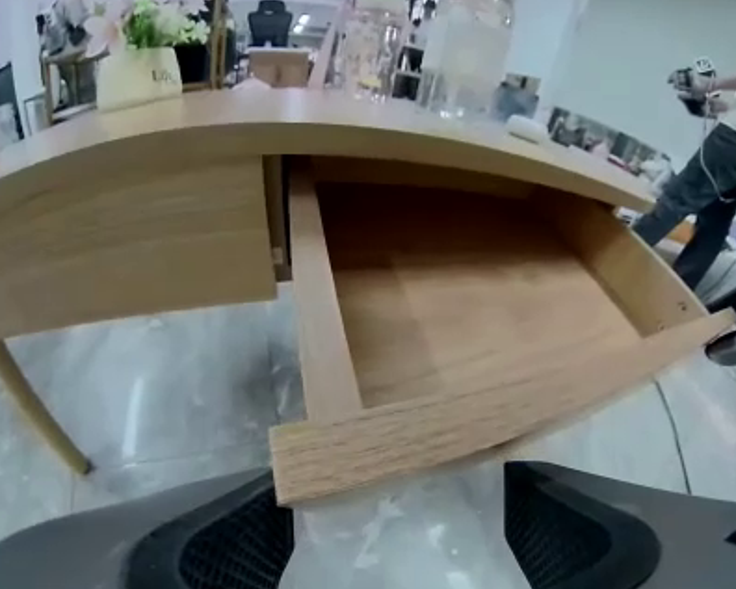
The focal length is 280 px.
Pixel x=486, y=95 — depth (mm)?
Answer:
~233mm.
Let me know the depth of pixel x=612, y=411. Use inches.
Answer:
~19.7in.
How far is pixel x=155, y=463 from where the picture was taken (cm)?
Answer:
~36.1cm.
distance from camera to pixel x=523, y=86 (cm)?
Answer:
~245.2cm.
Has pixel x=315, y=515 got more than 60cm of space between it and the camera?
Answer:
No.
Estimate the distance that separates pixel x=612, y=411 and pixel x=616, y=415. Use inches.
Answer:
~0.6in.
